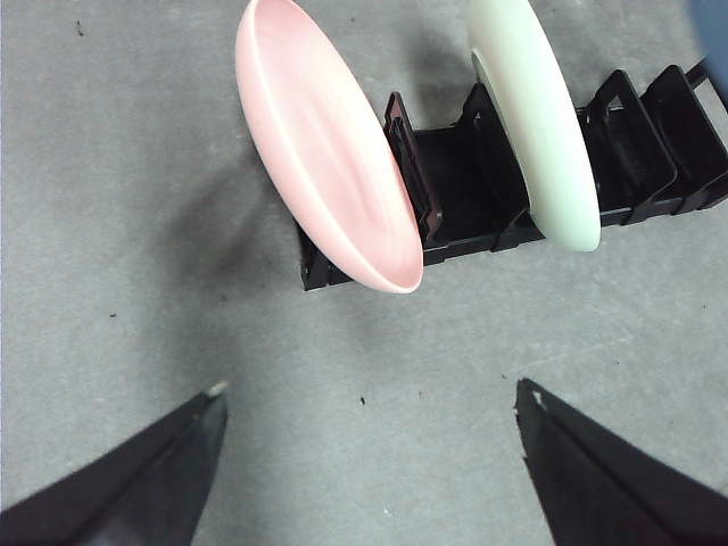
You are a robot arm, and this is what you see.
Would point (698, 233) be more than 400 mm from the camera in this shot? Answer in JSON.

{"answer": true}

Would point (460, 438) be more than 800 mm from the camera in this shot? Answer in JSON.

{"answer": false}

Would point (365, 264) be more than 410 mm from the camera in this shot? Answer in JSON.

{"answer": false}

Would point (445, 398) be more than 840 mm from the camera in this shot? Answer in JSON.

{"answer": false}

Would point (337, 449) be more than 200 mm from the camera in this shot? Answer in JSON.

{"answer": true}

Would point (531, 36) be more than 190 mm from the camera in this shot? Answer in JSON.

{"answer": true}

